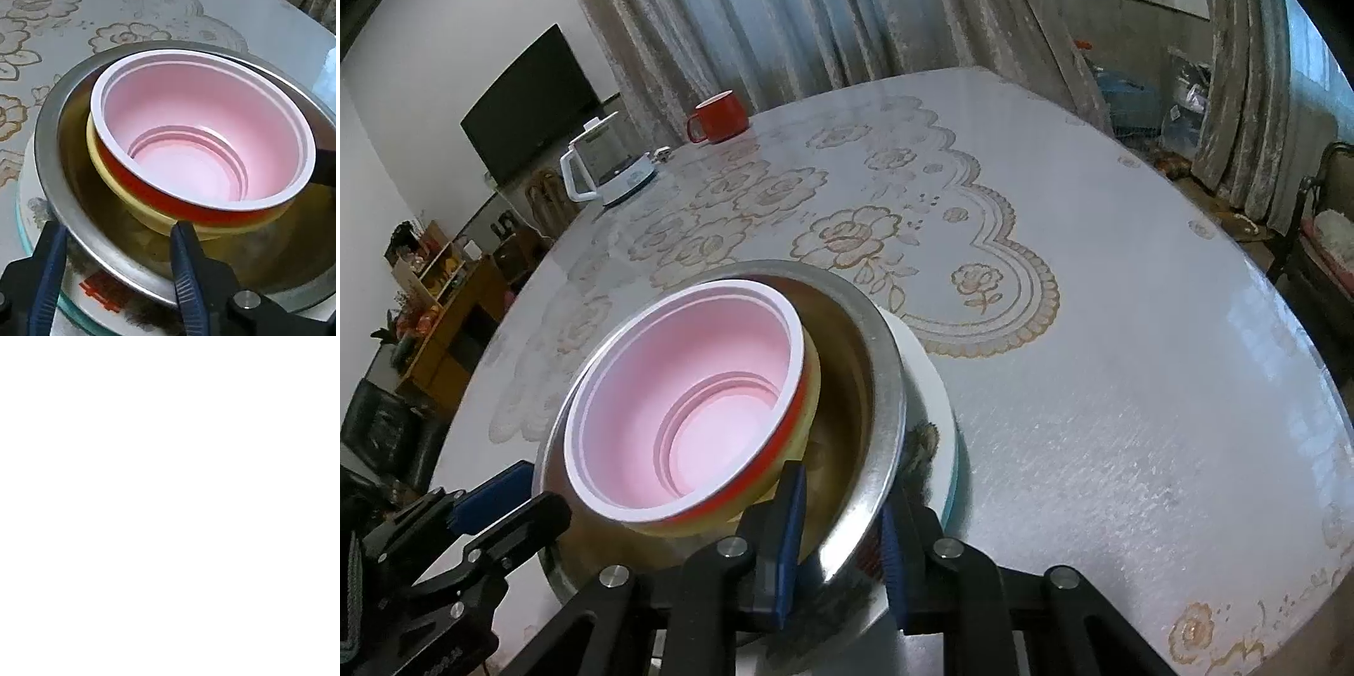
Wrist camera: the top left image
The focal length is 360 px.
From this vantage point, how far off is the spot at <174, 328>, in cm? 13.9 cm
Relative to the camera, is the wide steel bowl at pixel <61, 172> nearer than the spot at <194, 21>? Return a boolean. true
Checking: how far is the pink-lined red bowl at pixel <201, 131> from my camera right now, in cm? 21.6 cm
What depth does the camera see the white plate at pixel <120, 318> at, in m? 0.136 m
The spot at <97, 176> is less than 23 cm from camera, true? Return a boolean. true
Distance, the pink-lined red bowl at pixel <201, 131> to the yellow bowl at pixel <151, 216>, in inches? 3.5 in
